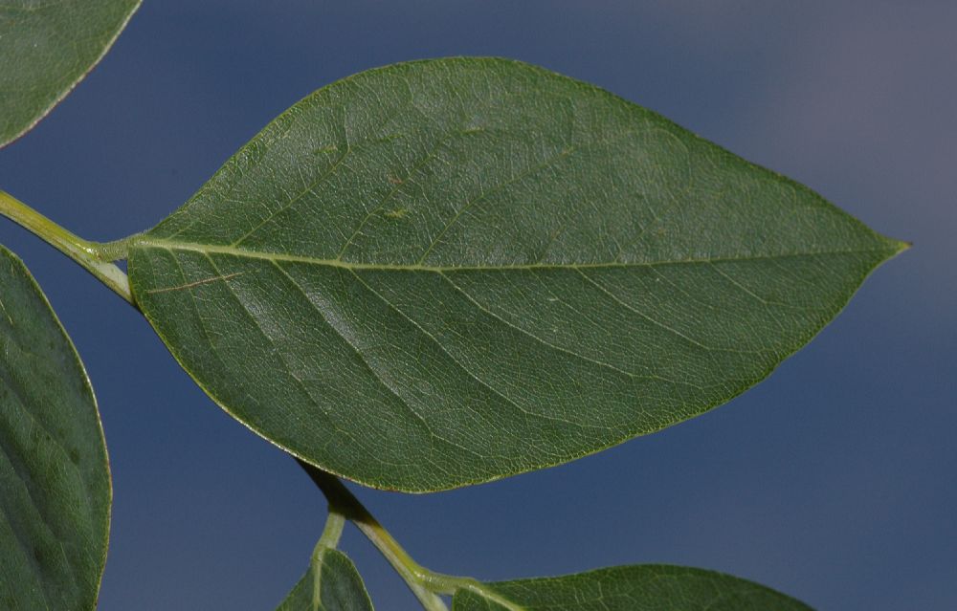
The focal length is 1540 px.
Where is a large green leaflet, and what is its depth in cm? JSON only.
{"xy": [484, 276], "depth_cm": 12.9}
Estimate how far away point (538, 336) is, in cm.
12.8
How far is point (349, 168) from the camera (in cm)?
13.0
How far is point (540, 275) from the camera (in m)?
0.129
